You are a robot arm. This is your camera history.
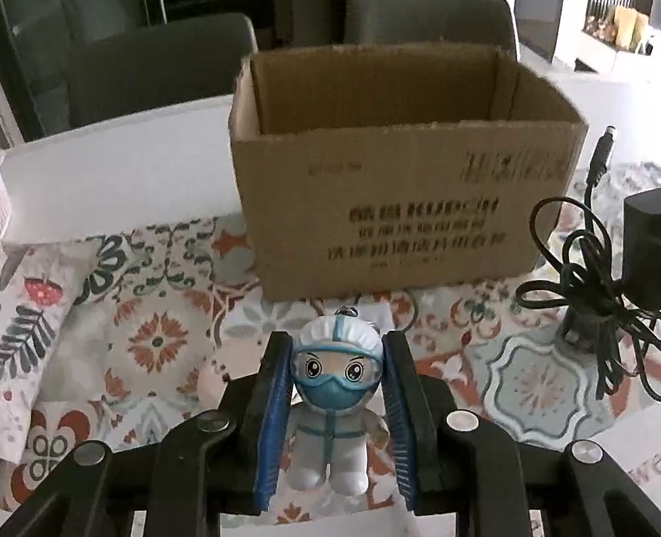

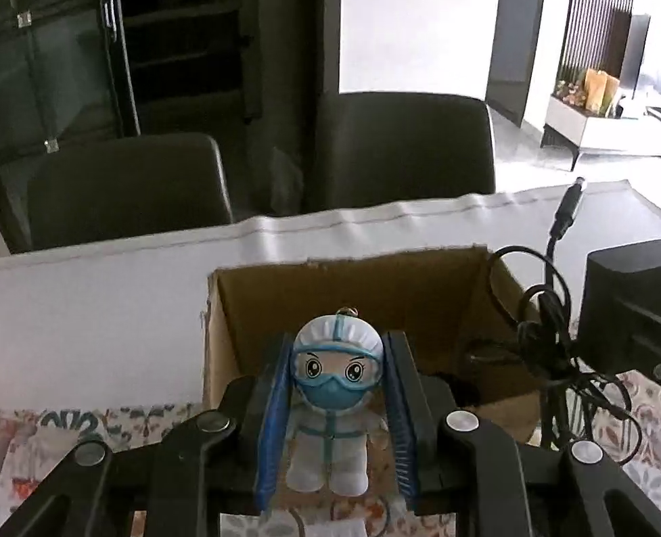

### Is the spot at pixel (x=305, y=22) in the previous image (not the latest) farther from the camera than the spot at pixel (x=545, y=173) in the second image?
No

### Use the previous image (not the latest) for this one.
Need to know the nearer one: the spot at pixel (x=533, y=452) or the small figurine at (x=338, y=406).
The spot at pixel (x=533, y=452)

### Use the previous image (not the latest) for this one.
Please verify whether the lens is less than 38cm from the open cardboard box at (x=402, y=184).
Yes

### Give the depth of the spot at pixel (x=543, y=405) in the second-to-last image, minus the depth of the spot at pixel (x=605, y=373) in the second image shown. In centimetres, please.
14.0cm

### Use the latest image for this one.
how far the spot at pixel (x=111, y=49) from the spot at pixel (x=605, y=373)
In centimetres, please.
151.1cm

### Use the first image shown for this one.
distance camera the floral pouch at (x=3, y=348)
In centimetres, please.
24.4cm

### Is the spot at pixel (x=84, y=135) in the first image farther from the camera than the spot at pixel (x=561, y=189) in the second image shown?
No

